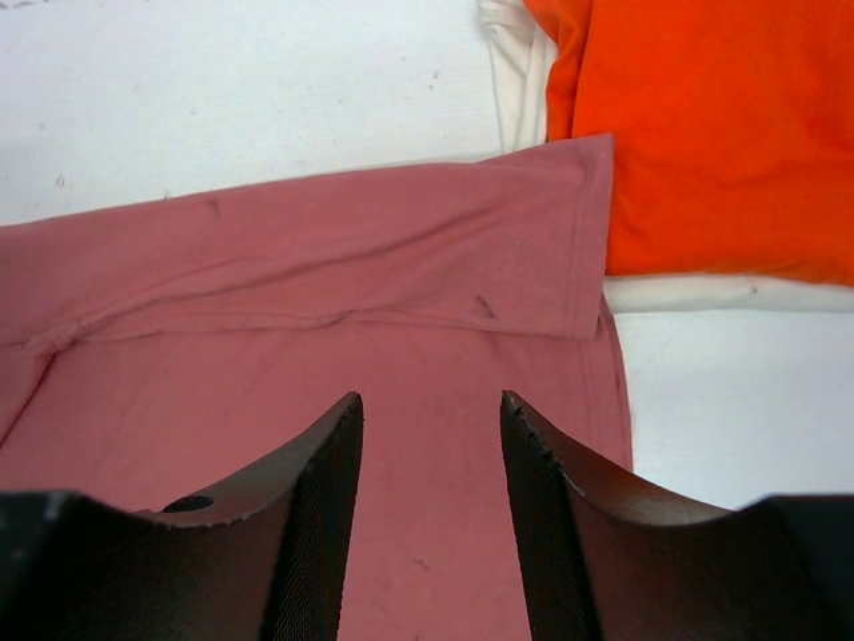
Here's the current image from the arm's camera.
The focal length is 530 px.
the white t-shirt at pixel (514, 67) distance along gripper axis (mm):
284
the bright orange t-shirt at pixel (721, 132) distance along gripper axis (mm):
196
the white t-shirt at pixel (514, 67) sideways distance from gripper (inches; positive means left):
-2.1
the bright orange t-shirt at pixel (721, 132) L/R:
right
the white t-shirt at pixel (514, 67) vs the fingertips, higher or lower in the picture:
higher
